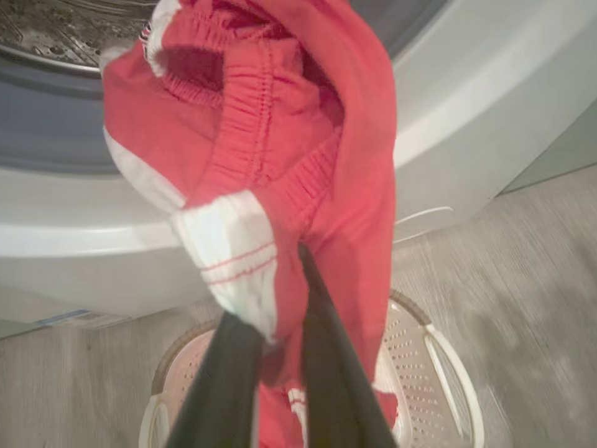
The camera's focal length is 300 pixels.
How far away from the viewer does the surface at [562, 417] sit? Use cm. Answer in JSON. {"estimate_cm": 38.3}
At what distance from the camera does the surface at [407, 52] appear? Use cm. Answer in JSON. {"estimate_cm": 18.7}
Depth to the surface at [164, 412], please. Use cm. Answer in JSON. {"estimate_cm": 31.9}
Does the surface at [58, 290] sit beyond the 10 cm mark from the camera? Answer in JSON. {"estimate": true}
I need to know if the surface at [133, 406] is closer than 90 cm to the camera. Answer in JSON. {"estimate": true}
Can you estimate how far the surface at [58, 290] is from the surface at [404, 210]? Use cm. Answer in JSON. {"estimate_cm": 38.0}
